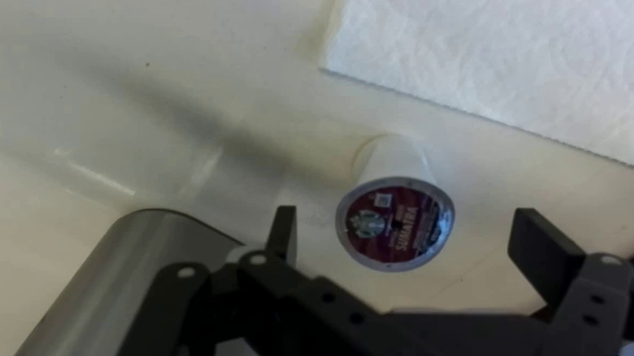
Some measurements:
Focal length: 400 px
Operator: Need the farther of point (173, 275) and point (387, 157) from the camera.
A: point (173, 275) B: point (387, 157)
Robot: B
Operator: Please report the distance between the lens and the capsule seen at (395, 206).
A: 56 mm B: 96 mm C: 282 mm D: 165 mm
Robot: D
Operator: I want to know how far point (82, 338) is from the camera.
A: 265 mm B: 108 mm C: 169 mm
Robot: C
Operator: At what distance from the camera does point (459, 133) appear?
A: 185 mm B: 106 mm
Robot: A
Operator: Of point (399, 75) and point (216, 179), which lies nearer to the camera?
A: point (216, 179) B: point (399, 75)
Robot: B
